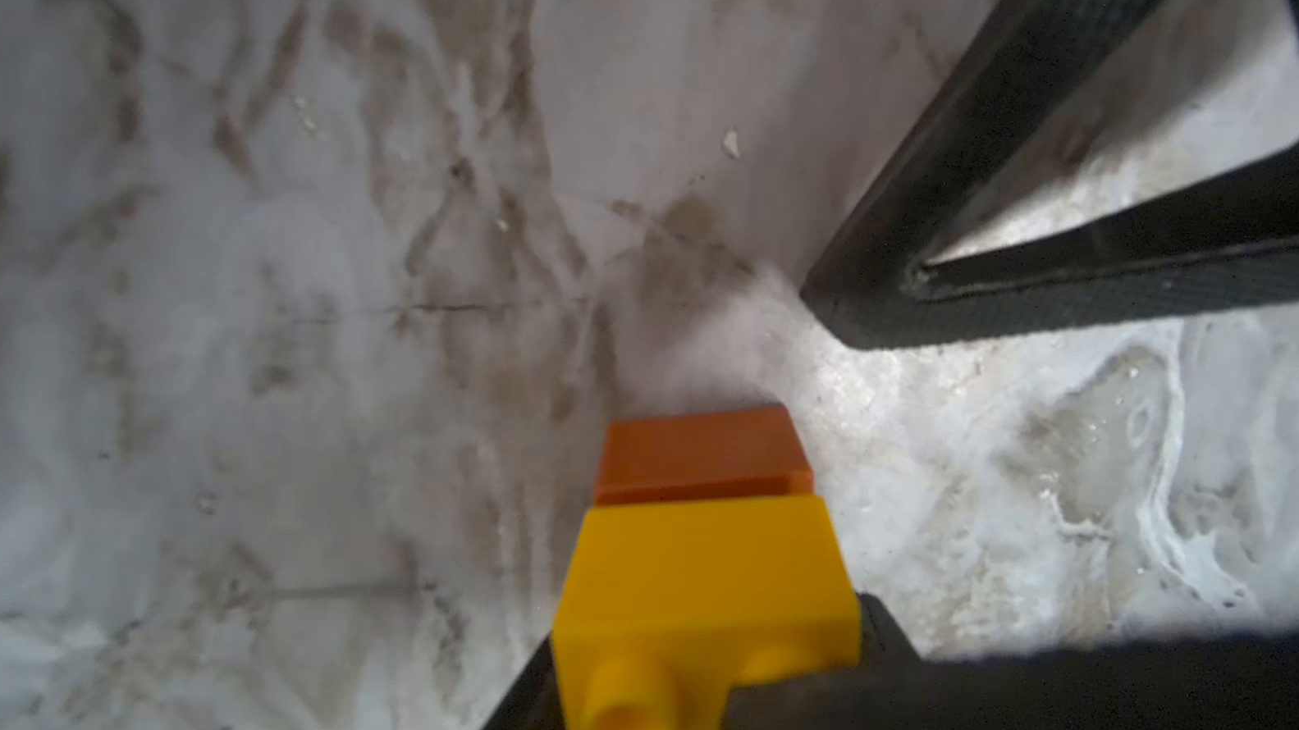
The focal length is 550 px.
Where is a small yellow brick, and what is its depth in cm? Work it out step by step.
Location: (707, 590)
Opposite edges: (553, 650), (859, 632)
Size in pixels = sqrt((859 - 553)^2 + (650 - 632)^2) = 307 px
Physical size ≈ 3.2 cm
Distance from the camera = focal length * physical size / size in pixels = 550 * 3.2 / 307 = 5.7 cm
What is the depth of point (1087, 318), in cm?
7.4
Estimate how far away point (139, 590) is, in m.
0.096
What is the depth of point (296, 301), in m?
0.084
